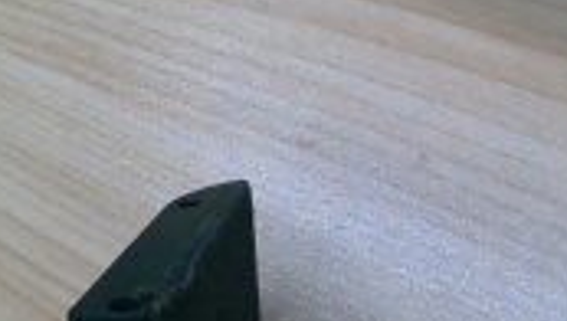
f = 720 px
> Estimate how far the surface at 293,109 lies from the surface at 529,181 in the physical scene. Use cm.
Just about 4.3 centimetres.
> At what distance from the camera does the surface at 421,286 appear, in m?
It's roughly 0.108 metres from the lens.
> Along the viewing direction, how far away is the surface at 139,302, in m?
The surface at 139,302 sits about 0.068 metres away.
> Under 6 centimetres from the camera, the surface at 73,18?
no
